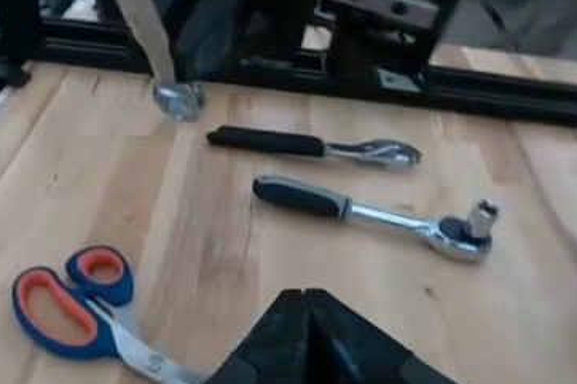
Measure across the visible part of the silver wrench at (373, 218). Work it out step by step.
Real size: about 15.7 cm
Opposite edges: (292, 209), (490, 233)
Size in the image = sqrt((490 - 292)^2 + (233 - 209)^2) = 199 px
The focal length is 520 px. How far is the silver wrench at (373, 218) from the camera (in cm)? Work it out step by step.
Depth = focal length * real size / size in the image = 520 * 15.7 / 199 = 41.0 cm
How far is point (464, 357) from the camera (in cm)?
34.8
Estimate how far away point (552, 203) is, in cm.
48.4
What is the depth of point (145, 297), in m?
0.355
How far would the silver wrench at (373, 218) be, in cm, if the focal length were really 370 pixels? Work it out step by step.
Depth = focal length * real size / size in the image = 370 * 15.7 / 199 = 29.2 cm
